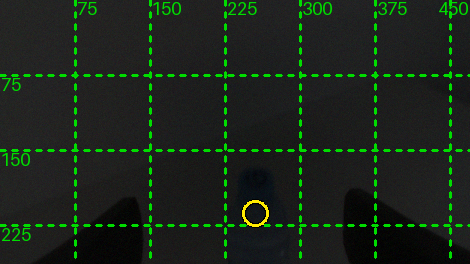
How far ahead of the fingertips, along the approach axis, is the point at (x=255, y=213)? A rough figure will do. roughly 17 cm
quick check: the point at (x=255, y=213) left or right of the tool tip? right
